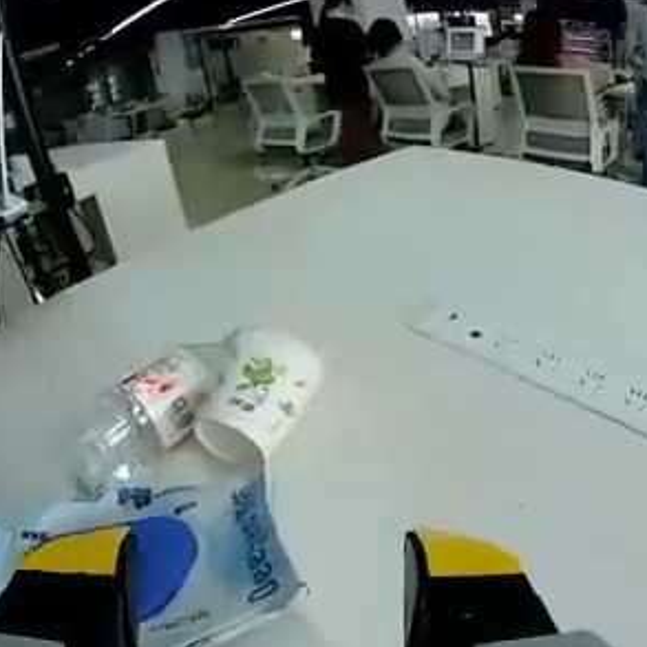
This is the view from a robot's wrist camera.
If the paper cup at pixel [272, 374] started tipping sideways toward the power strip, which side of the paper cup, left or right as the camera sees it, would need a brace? right
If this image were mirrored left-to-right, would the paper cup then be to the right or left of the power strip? right
